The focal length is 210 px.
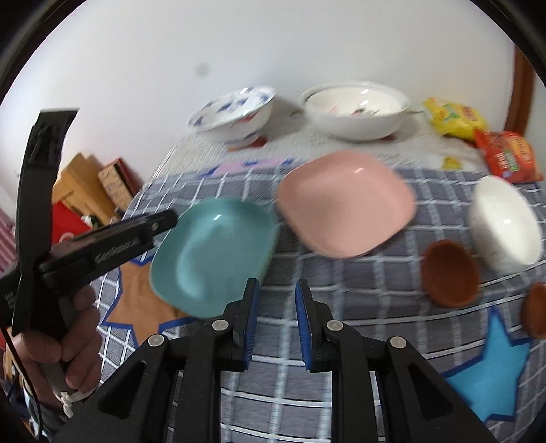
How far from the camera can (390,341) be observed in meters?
0.06

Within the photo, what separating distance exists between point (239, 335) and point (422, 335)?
0.17 metres

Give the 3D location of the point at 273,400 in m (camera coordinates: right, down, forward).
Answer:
(-0.004, 0.149, 0.142)

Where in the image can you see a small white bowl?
(505, 224)

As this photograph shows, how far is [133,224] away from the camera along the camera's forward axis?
110 millimetres

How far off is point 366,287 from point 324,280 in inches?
1.62

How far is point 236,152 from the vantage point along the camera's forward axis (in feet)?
1.24

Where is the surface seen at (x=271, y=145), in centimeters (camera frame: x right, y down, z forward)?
(-1.0, -15.8, 36.1)

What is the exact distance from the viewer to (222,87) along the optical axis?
39.4 centimetres

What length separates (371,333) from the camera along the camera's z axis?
159 mm

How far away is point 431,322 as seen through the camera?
14.6 centimetres

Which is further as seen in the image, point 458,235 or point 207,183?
point 207,183

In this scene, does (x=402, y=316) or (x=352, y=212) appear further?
(x=352, y=212)

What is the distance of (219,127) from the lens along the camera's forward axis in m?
0.30

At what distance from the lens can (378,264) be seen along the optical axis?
19.5 cm

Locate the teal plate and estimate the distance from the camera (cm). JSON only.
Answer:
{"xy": [212, 251], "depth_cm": 24.4}

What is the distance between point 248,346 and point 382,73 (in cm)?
51.6

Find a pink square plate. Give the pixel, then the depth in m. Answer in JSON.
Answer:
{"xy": [345, 211], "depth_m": 0.235}

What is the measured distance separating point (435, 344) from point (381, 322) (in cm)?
6.4

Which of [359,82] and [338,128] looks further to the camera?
[359,82]
